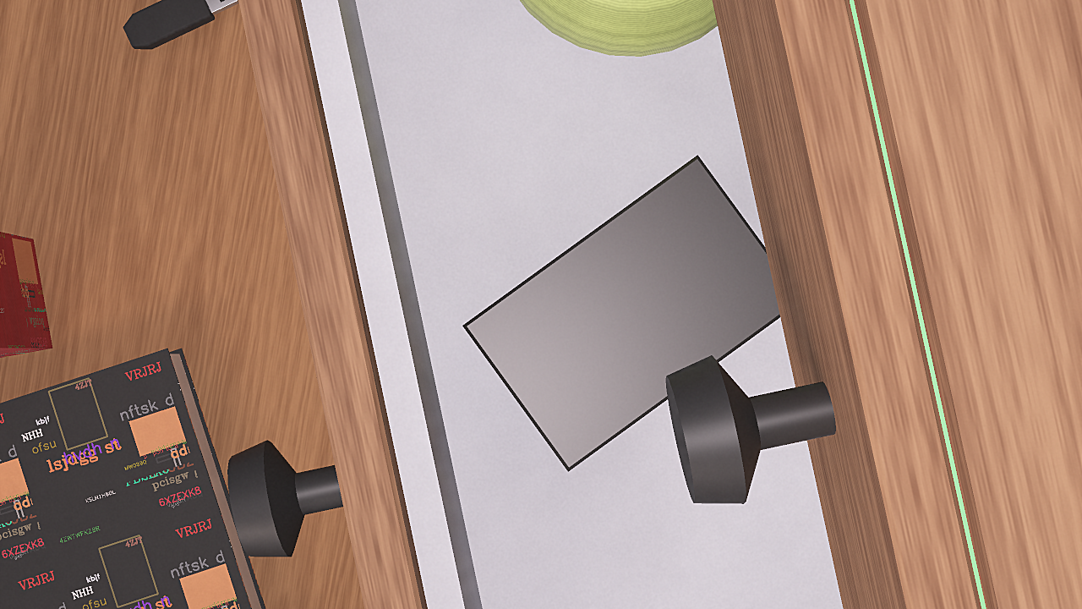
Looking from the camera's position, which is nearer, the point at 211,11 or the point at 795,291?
the point at 795,291

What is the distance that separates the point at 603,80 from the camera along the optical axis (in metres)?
0.41

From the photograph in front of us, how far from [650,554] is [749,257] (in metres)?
0.08

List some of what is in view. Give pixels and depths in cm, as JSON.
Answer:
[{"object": "box", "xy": [629, 312], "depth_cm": 37.8}]

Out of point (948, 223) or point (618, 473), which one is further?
point (618, 473)

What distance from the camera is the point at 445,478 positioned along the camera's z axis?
37.7cm

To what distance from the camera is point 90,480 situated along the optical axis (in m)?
0.63

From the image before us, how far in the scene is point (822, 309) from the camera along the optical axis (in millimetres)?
280

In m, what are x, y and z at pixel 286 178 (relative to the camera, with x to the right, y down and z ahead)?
(-0.054, -0.027, 0.342)

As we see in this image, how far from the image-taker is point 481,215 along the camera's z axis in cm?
41.0

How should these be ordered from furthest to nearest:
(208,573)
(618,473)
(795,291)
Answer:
(208,573) → (618,473) → (795,291)

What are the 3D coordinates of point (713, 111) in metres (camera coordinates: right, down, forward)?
(0.044, -0.050, 0.410)

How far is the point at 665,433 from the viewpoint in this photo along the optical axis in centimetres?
40.8

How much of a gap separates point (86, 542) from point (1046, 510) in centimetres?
46.6

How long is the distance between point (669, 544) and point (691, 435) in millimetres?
130

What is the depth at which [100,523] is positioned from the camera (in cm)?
63.2

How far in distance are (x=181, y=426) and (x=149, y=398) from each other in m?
0.02

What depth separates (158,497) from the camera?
0.63 meters
